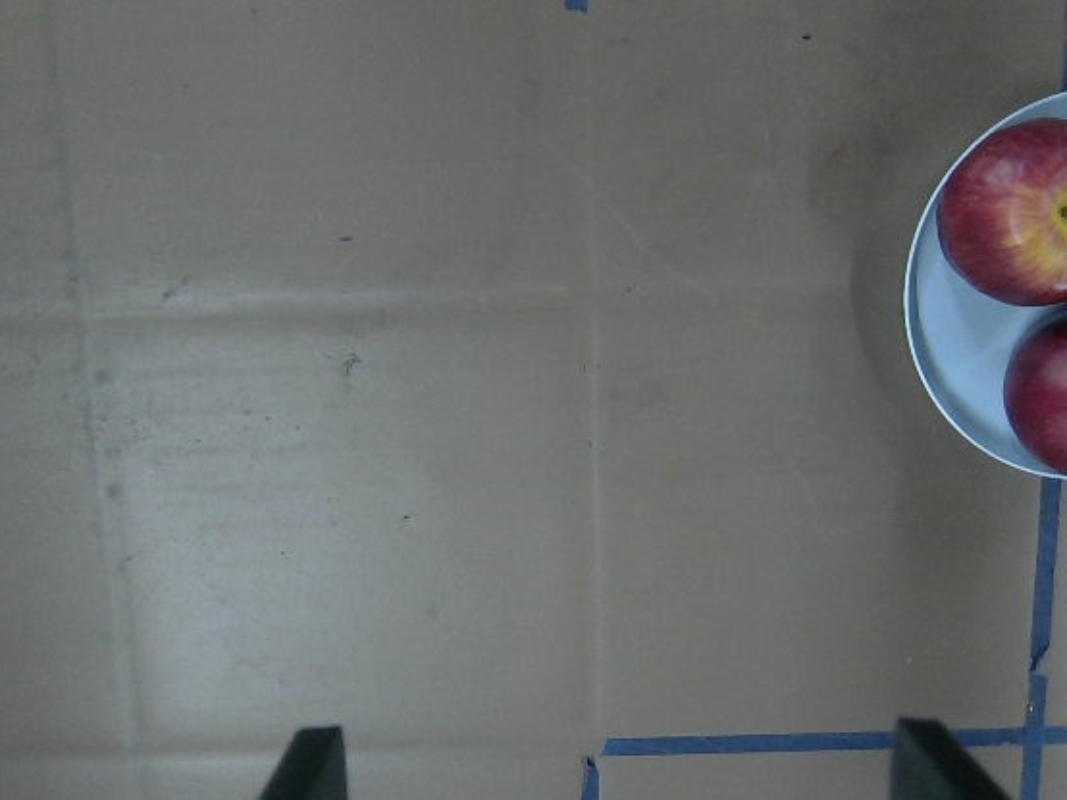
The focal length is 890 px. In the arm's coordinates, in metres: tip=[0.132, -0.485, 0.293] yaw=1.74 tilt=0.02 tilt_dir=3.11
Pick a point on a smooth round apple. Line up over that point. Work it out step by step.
Smooth round apple: at (1040, 211)
Going straight down, the gripper lands at: (574, 488)
Gap right in the picture ≈ 0.191 m
Gap up in the picture ≈ 0.122 m
Picture right, in the arm's axes = (cos(yaw), sin(yaw)) = (cos(1.74), sin(1.74)) = (-0.168, 0.986)
Picture up, in the arm's axes = (-sin(yaw), cos(yaw)) = (-0.986, -0.168)
Move = gap right × picture right + gap up × picture up = 0.191 × (-0.168, 0.986) + 0.122 × (-0.986, -0.168) = (-0.152, 0.168) m
Target = tip + move = (0.132, -0.485) + (-0.152, 0.168) = (-0.020, -0.317) m
Length of the move = √((-0.152)² + 0.168²) = 0.227 m
Lined up before moving (within 0.02 m)? 0.227 ≥ 0.02, so no
